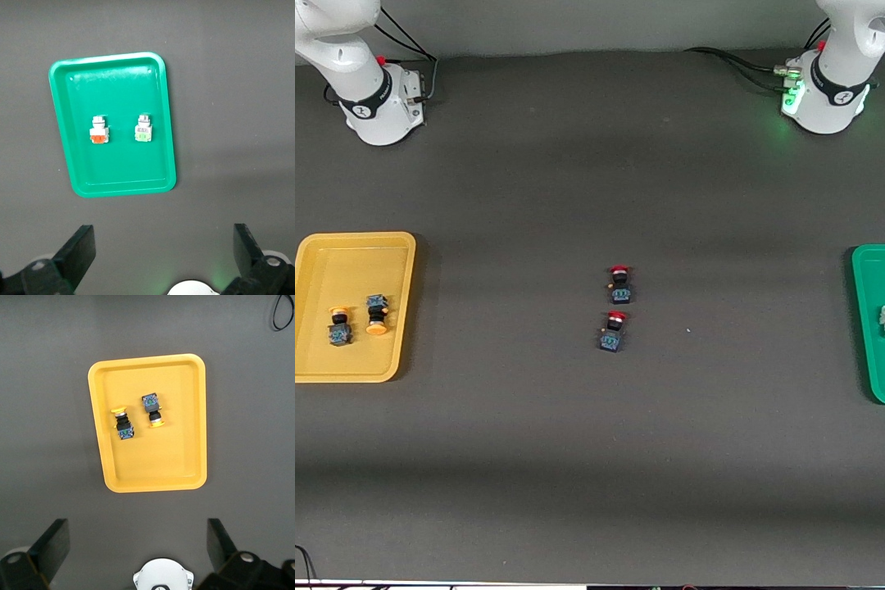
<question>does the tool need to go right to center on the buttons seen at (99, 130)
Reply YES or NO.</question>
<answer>NO</answer>
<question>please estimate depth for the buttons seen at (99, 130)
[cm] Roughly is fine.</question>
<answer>56 cm</answer>
